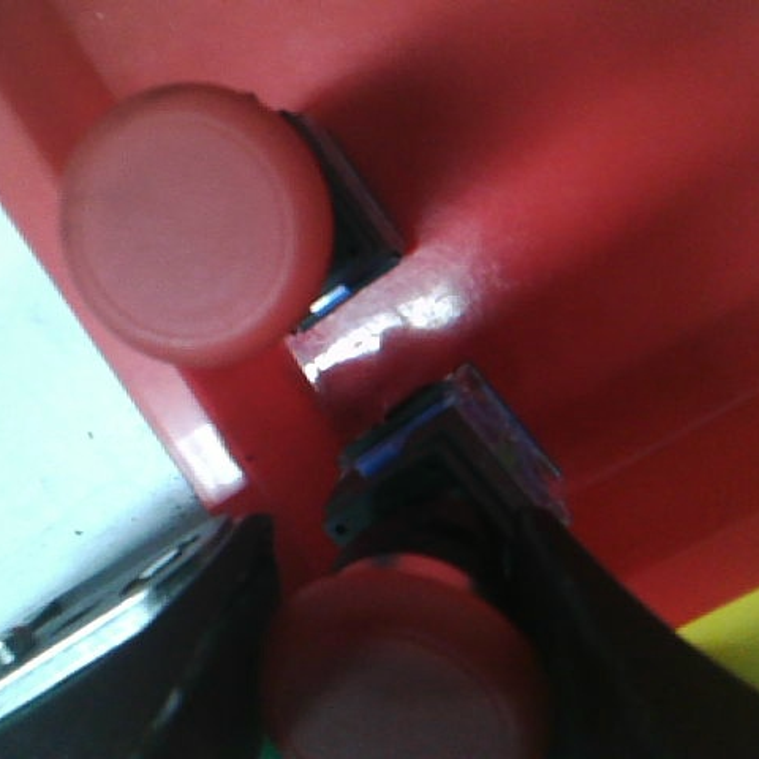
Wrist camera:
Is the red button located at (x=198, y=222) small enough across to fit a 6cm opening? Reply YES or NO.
YES
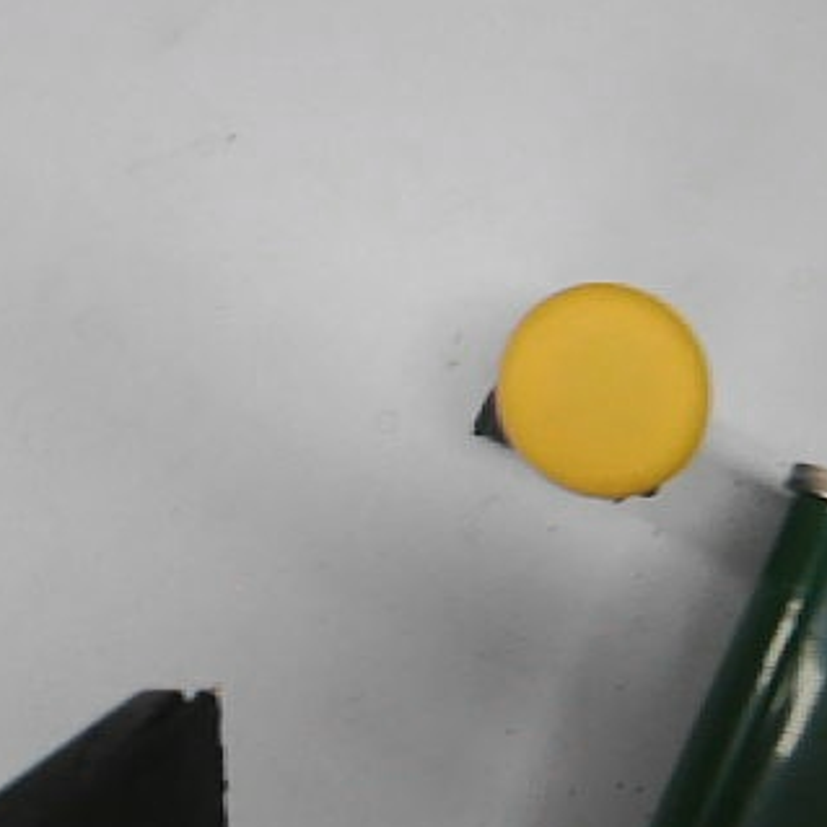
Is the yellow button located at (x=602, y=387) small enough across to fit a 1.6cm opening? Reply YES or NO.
NO
